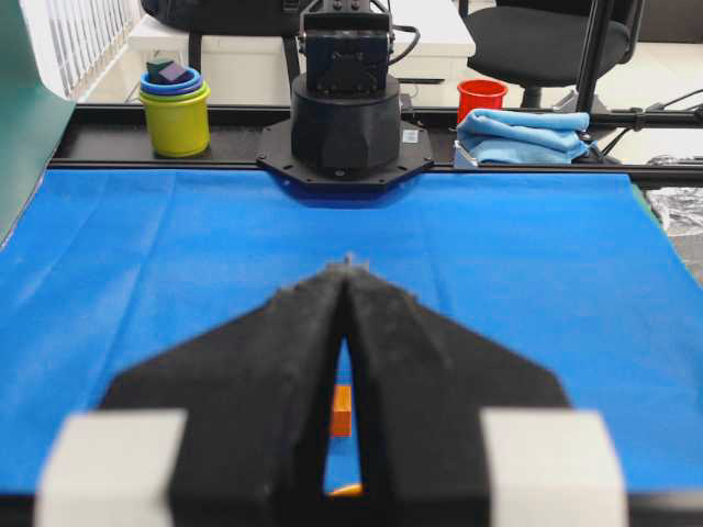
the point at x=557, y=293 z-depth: 51.4 centimetres.
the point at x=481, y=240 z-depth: 57.8 centimetres.
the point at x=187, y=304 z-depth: 49.6 centimetres.
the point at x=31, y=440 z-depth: 38.5 centimetres.
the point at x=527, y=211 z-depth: 62.4 centimetres.
